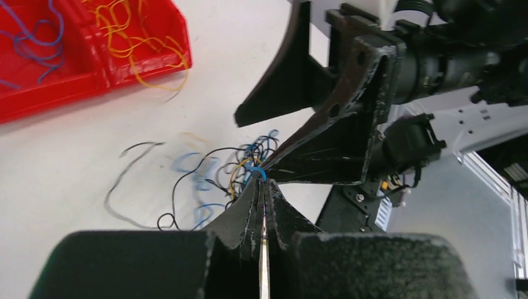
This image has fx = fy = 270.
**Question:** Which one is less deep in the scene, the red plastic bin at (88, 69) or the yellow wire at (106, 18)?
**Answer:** the red plastic bin

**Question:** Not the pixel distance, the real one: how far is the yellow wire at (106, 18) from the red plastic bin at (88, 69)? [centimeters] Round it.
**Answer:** around 12 centimeters

